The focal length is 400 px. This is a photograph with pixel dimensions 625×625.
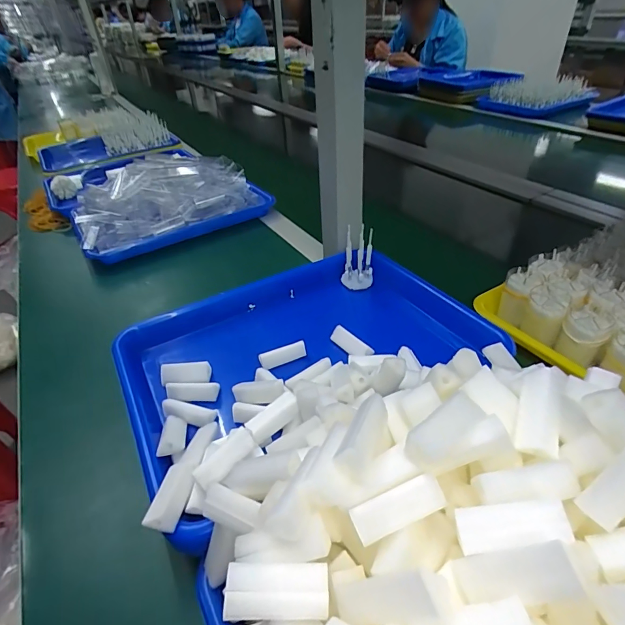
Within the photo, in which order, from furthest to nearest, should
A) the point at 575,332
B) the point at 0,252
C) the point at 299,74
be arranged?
the point at 299,74 > the point at 0,252 > the point at 575,332

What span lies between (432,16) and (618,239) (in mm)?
2140

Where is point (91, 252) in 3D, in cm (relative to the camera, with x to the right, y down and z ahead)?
(-34.9, -9.5, 63.3)

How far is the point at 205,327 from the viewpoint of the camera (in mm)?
454

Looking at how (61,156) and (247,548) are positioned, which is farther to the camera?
(61,156)

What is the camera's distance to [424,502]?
190 mm

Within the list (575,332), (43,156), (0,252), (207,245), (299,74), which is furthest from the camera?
(299,74)

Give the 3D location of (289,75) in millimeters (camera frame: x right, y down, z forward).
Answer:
(-136, -1435, 2436)

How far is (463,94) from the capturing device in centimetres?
144.6

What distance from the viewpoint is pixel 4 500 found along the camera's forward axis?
3.158 ft

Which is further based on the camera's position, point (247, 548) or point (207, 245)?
point (207, 245)

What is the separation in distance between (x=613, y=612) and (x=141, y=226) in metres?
0.706

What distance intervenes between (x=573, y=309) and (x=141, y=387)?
0.435 meters

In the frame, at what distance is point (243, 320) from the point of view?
474 millimetres

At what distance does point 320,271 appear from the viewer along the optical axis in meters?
0.511

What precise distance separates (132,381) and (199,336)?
91 millimetres

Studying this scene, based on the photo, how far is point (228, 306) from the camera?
0.464 meters

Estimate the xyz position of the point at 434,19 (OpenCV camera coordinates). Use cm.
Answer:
(63.1, -152.1, 208.8)

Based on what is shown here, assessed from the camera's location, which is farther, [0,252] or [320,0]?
[0,252]

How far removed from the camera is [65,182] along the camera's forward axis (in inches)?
34.64

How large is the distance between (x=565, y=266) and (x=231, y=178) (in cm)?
58.0

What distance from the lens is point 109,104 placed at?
86.23 inches

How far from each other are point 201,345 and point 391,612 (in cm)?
33.9
